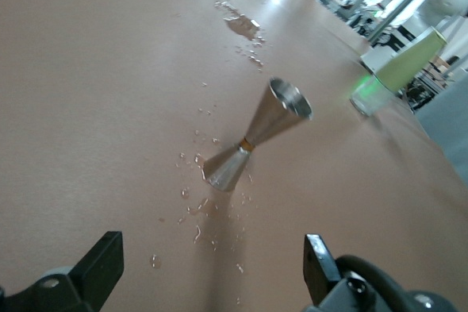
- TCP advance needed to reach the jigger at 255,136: 116 millimeters
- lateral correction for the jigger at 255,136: right
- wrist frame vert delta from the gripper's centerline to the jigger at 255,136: 49 millimeters up
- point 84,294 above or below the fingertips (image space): below
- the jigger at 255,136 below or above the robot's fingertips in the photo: above
